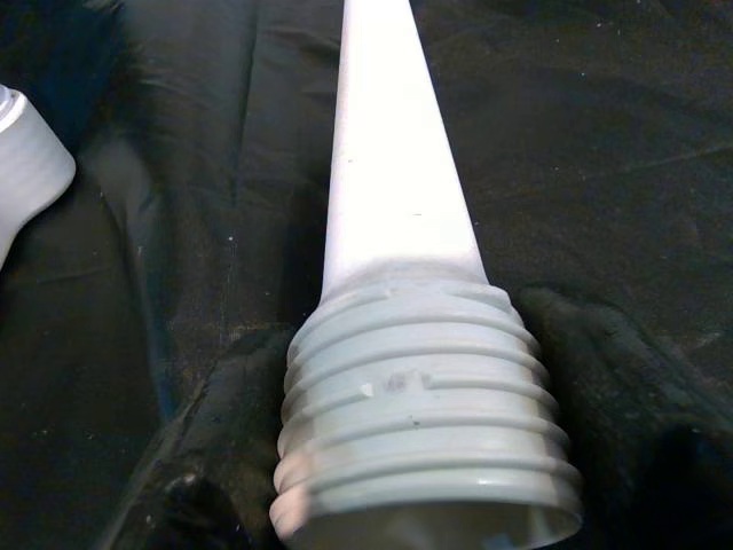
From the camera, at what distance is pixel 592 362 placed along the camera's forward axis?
0.065 metres

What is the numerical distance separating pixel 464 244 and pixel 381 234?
0.058ft

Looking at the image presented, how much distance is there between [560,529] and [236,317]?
0.362ft

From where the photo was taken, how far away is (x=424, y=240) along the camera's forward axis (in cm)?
9.4

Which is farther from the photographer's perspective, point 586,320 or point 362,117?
point 362,117

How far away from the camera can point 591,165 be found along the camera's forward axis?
17.5 cm

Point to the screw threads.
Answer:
[417,401]

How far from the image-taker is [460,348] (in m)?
0.065

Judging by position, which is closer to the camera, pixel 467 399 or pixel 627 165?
pixel 467 399

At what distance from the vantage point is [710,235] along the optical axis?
0.472 feet

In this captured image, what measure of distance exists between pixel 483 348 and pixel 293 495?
3.3cm

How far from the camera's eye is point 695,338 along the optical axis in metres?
0.124

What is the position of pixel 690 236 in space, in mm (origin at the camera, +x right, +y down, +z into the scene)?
(102, -10, 145)

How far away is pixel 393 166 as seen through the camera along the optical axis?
11.0 centimetres

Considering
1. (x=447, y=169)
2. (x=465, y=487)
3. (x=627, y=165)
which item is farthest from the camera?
(x=627, y=165)

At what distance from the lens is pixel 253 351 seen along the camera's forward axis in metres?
0.080

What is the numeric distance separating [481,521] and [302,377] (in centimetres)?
3.4

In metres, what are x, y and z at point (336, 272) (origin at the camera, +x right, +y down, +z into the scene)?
(-0.006, 0.001, 0.097)
